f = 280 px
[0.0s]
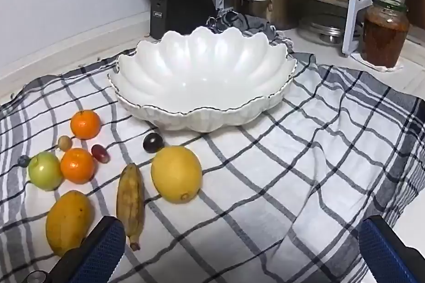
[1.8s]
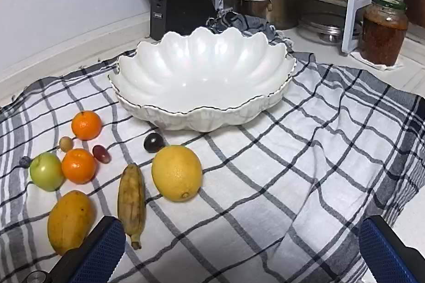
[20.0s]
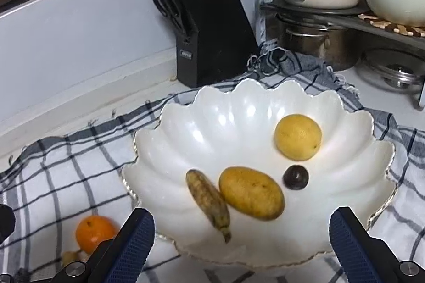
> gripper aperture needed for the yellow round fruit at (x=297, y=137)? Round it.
It's about 6 centimeters across.
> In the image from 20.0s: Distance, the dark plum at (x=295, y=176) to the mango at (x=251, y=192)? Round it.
Looks like 6 centimeters.
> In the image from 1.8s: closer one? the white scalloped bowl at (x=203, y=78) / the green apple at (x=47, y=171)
I'd say the green apple.
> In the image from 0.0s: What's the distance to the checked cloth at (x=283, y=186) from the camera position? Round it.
Maybe 32 centimeters.
